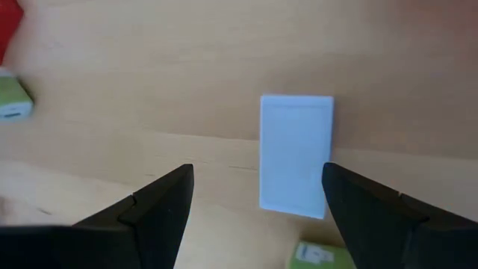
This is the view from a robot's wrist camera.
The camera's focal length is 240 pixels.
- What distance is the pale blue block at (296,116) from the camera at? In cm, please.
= 11.4
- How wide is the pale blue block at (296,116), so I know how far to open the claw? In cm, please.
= 3.3
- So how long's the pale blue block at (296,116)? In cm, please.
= 5.9
